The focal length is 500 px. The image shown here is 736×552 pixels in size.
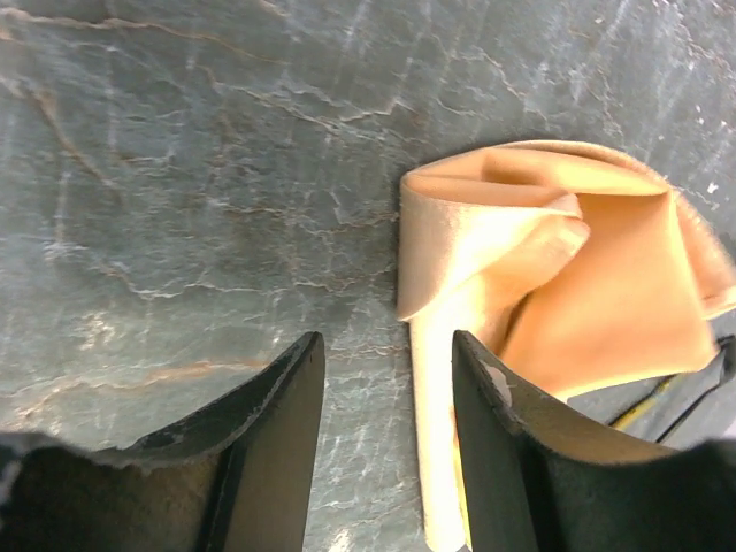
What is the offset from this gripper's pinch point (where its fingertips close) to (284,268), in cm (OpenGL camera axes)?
(-3.2, 2.2, -1.1)

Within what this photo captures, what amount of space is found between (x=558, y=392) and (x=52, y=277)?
0.563ft

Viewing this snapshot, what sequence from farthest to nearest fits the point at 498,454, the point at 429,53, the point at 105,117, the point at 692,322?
the point at 692,322 → the point at 429,53 → the point at 105,117 → the point at 498,454

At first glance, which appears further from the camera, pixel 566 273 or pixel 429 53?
pixel 566 273

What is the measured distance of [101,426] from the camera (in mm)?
153

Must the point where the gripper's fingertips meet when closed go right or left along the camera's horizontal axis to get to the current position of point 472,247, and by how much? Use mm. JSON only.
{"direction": "right", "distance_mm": 28}

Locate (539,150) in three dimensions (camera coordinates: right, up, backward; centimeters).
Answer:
(6.2, 4.5, -17.6)

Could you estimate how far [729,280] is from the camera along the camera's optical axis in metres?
0.189

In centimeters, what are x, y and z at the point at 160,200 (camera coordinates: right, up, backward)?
(-5.3, 1.9, -13.0)

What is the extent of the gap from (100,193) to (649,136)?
0.234 meters

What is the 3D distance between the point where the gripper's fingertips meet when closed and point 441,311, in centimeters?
4.6

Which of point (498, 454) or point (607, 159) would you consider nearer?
point (498, 454)

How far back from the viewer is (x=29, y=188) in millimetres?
114

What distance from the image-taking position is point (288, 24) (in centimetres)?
12.5

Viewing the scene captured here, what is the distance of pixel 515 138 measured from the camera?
186mm

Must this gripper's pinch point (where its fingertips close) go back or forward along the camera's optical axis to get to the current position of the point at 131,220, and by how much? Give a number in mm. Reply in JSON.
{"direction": "back", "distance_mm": 20}

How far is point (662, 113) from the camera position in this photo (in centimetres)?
22.9

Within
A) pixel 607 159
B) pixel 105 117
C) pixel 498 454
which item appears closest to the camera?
pixel 498 454

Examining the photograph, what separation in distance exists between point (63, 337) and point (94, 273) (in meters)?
0.020

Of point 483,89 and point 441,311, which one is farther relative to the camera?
point 441,311

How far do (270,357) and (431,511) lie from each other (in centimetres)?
16.1

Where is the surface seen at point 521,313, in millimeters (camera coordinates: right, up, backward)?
(63, -15, -199)

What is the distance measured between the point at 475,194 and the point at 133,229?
0.323 ft

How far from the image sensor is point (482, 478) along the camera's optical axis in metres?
0.097

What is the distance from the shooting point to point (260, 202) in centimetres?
14.5

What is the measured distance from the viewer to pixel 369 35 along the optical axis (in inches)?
5.41

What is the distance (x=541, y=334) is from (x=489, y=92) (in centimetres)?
9.4
